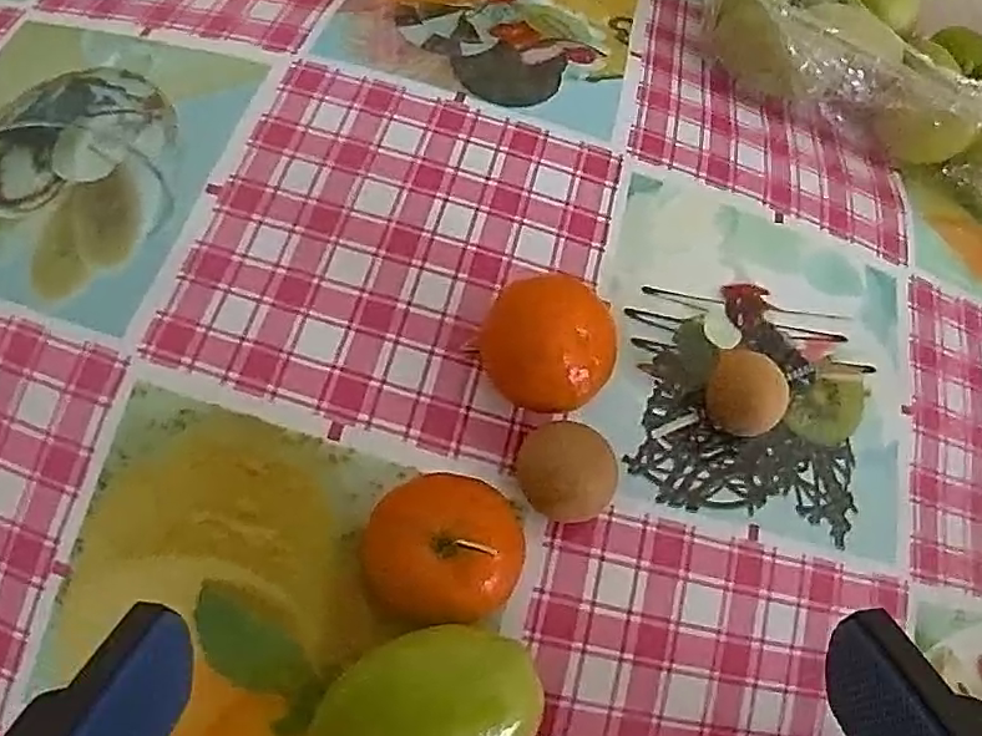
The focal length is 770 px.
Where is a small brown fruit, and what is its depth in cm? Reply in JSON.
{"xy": [568, 471], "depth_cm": 19.1}
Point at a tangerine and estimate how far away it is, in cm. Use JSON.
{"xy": [444, 549], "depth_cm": 16.8}
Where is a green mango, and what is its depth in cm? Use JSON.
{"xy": [429, 711], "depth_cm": 14.8}
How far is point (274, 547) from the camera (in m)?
0.187
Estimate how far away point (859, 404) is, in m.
0.244
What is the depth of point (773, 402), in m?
0.216
